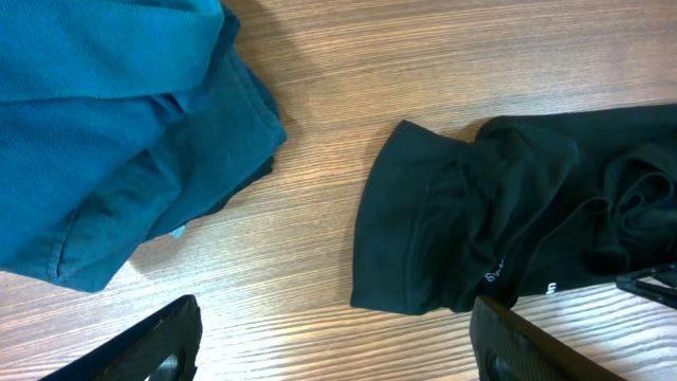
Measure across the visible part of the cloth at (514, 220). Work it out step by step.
Real size ≈ 18.2 cm
Opposite edges: (508, 116), (519, 296)
Apparent size = √((519 − 508)² + (296 − 116)²) = 180 px
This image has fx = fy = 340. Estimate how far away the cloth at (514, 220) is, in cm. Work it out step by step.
Distance = focal length × real size ÷ apparent size = 340 × 18.2 ÷ 180 = 34.4 cm
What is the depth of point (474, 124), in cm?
35.1
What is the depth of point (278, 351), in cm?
34.0
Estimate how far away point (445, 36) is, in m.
0.344
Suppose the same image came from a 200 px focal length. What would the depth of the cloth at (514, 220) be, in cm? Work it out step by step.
Distance = focal length × real size ÷ apparent size = 200 × 18.2 ÷ 180 = 20.2 cm
